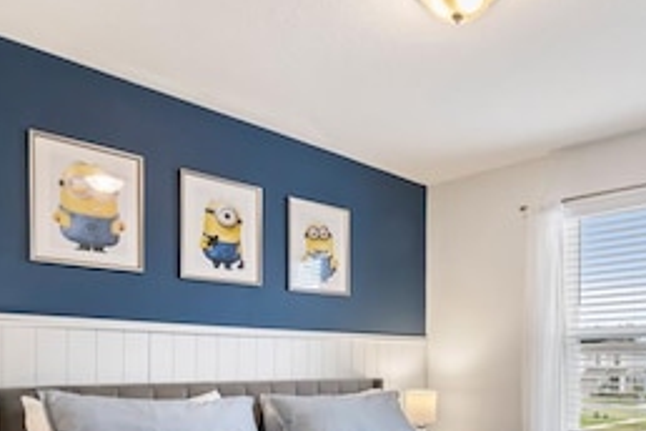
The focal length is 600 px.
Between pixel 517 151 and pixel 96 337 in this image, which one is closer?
pixel 96 337

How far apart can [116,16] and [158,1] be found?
24 centimetres

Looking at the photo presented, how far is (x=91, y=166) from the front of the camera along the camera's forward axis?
3.16m

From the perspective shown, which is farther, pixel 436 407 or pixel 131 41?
pixel 436 407

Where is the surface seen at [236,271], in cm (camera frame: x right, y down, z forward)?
(-43, 34, 353)

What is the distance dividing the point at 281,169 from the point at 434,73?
1.24m

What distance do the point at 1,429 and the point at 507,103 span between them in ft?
8.74

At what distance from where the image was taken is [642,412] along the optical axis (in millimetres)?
2984

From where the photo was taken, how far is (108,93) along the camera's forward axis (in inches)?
129

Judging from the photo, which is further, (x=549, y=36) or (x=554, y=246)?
(x=554, y=246)

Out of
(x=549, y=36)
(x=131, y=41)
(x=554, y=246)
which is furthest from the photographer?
(x=554, y=246)

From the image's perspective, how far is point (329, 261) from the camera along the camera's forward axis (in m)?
3.93

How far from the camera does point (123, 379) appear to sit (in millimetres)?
3061

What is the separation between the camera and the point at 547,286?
3.53m

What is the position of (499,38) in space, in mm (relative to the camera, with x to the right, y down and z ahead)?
(750, -711, 2541)

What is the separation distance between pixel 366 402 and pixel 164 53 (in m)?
1.93

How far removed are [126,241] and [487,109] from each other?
6.26 ft

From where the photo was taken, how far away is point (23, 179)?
3.00 meters

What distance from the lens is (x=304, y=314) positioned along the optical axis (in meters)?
3.78

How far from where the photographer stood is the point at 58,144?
10.1ft

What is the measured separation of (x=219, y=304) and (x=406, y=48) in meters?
1.67

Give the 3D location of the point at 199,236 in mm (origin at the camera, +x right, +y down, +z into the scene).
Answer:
(-595, 145, 3425)

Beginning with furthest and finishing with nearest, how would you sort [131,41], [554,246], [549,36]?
[554,246]
[131,41]
[549,36]
